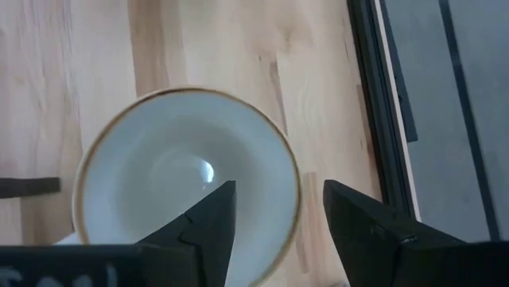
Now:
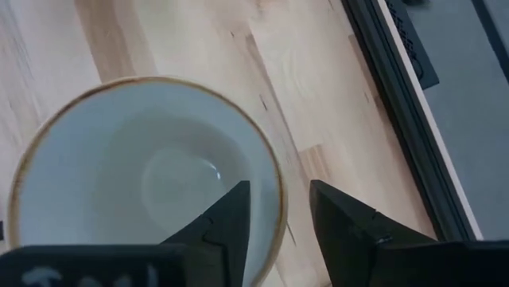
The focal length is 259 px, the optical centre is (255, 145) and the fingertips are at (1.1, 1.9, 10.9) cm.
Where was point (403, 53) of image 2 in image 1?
[397, 106]
